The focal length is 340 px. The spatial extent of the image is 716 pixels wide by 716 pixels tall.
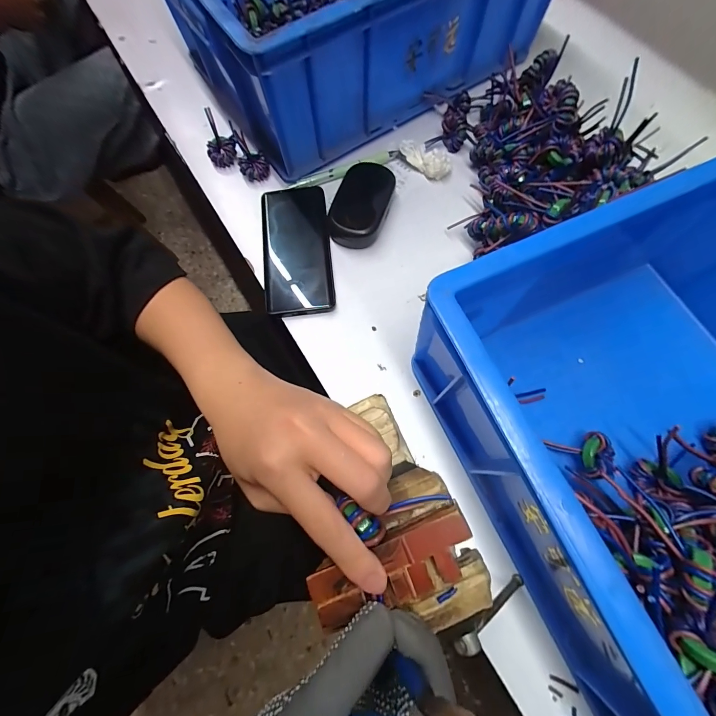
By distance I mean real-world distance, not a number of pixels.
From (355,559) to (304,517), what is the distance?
35 mm

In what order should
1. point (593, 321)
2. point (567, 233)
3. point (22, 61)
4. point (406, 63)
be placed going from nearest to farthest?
point (567, 233) → point (593, 321) → point (406, 63) → point (22, 61)

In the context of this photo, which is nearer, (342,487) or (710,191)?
(342,487)

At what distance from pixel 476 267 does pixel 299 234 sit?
249mm

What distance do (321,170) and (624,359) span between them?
39.5cm

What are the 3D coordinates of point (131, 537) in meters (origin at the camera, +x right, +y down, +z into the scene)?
(-0.196, 0.155, 0.291)

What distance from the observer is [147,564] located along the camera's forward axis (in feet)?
0.887

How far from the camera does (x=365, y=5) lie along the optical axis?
296 millimetres

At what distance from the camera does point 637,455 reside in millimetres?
299

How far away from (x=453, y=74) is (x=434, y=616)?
578mm

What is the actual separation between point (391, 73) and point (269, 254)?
0.245m

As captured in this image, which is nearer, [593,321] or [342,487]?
[342,487]

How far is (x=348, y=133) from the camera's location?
41.1cm

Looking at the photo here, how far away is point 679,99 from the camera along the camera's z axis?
0.447 meters

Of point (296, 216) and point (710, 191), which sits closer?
point (710, 191)

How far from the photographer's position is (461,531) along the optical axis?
19.3cm

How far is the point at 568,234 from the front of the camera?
21.8 centimetres

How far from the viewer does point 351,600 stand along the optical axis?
191mm

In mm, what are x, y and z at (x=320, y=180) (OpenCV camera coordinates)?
(-46, -218, 414)

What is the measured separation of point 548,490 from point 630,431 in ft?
0.672

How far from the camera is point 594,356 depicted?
0.336 metres

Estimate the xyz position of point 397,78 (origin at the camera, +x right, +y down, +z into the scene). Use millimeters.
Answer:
(46, -324, 389)

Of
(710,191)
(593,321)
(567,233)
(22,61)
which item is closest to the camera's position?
(567,233)
